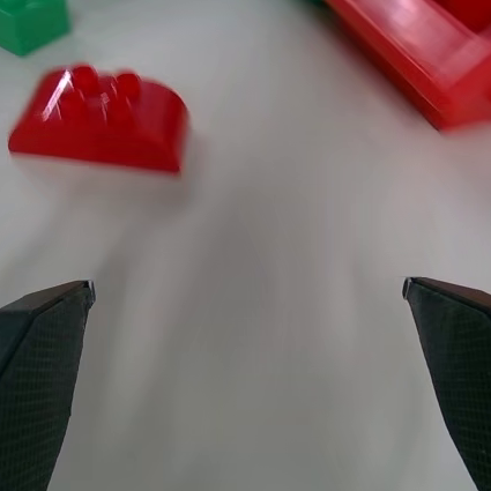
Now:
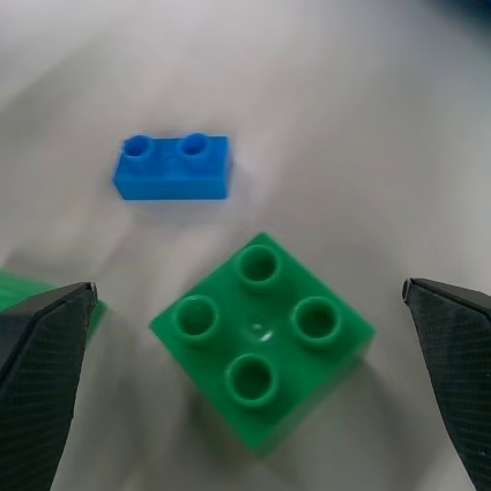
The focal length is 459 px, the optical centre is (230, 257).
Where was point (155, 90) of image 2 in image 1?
out of view
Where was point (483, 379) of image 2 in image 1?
on the gripper
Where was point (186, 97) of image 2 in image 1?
out of view
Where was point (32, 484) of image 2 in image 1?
on the gripper
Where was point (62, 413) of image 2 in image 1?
on the gripper
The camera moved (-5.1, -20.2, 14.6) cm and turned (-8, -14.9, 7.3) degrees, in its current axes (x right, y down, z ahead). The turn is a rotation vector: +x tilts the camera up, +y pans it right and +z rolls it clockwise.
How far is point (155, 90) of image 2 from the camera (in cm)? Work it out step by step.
Same point in image 1: out of view, so can't triangulate
Depth ≈ 15.4 cm
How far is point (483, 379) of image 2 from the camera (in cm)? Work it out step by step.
Same point in image 1: it moves with the camera, so can't triangulate
Depth ≈ 7.2 cm
